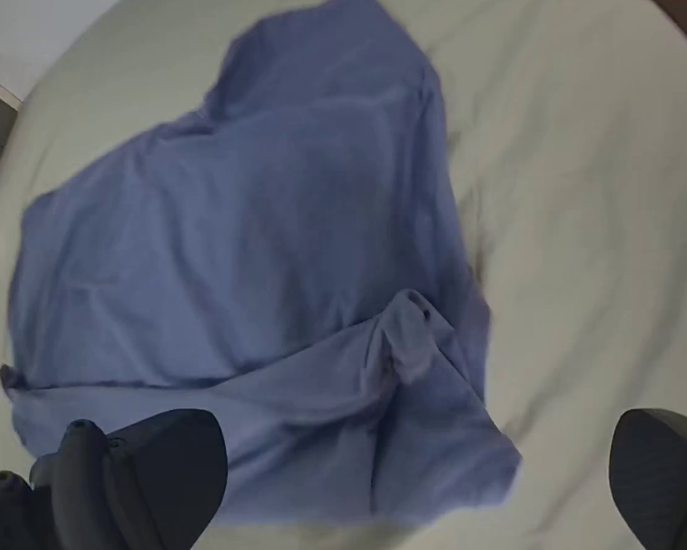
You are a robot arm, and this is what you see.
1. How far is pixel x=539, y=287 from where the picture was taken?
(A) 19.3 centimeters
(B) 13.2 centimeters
A
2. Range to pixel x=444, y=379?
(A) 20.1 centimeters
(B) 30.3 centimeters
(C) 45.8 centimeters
A
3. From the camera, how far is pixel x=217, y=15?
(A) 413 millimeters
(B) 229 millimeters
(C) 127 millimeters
A
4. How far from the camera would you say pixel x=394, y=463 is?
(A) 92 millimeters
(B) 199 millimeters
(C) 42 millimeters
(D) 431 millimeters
B
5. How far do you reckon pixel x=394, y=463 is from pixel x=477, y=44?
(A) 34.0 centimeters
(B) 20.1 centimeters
A
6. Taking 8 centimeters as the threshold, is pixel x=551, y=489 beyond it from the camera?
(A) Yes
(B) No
A
